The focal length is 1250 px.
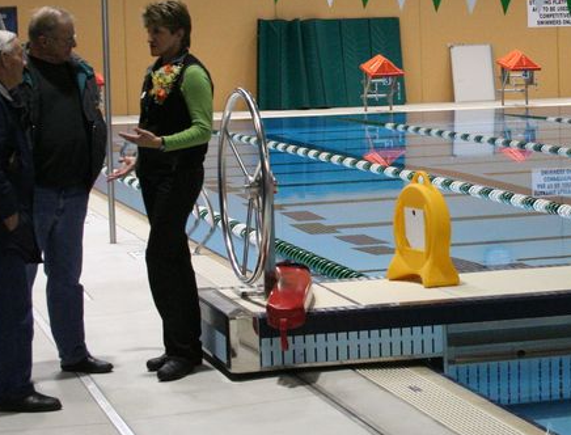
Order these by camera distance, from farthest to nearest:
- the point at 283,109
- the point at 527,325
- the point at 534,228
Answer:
1. the point at 283,109
2. the point at 534,228
3. the point at 527,325

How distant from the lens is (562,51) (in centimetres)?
2342

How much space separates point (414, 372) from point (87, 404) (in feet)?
3.82

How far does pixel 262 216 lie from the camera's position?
4.64 m

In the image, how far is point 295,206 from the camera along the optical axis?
9.93 metres

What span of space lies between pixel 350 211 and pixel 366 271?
2.50m

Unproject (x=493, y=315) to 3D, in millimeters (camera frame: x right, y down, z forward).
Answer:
(772, 363, 4637)

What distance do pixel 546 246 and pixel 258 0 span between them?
1472 centimetres

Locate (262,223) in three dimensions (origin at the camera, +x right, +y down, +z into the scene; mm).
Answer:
(-85, 22, 4628)

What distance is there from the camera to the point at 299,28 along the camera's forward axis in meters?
21.3

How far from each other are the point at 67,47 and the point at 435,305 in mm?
1615

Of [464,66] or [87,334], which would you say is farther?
[464,66]

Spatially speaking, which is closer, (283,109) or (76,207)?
(76,207)

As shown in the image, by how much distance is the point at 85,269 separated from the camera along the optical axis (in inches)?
268

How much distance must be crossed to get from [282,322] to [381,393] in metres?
0.42

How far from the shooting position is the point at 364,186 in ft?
36.1

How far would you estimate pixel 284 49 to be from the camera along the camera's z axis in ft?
70.0

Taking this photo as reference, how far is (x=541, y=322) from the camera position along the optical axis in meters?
4.78

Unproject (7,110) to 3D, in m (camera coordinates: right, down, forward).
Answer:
(-0.87, -0.33, 3.92)

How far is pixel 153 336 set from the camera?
5161mm

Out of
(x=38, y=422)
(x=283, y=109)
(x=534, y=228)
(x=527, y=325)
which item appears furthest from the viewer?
(x=283, y=109)

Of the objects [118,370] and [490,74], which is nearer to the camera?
[118,370]

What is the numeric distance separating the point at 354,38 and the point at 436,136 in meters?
6.63
